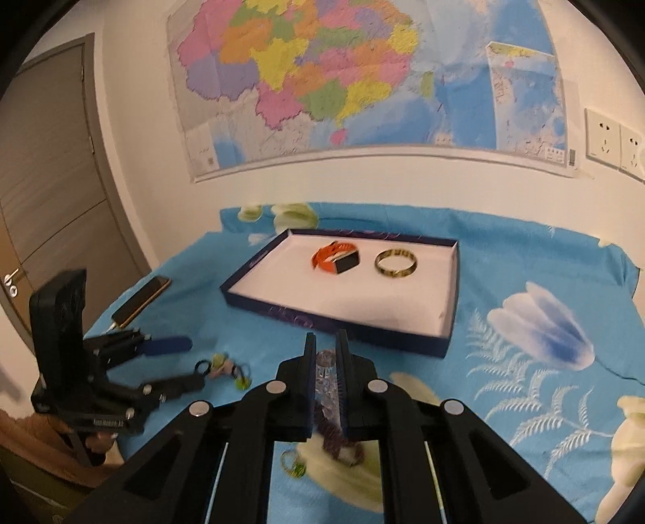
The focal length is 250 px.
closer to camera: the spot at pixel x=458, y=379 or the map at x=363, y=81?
spot at pixel x=458, y=379

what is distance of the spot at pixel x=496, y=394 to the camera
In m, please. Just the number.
0.162

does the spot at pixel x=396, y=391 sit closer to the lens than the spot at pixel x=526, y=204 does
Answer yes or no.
Yes.

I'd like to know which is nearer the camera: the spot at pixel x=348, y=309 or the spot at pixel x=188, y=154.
spot at pixel x=348, y=309

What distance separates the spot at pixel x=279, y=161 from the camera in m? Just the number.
0.489

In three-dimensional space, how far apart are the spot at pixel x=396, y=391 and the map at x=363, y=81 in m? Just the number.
0.440

